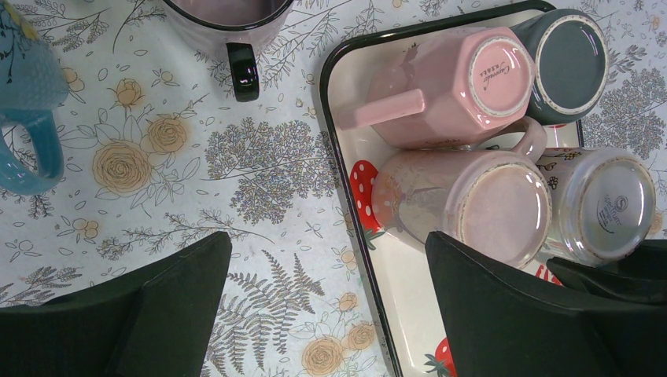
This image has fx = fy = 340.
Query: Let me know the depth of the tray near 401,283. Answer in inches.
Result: About 12.8 inches.
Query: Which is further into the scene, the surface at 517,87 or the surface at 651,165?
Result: The surface at 651,165.
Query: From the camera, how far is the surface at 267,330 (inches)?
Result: About 11.8 inches.
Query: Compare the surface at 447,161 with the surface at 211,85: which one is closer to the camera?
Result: The surface at 447,161.
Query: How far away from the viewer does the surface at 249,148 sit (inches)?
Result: About 10.9 inches.
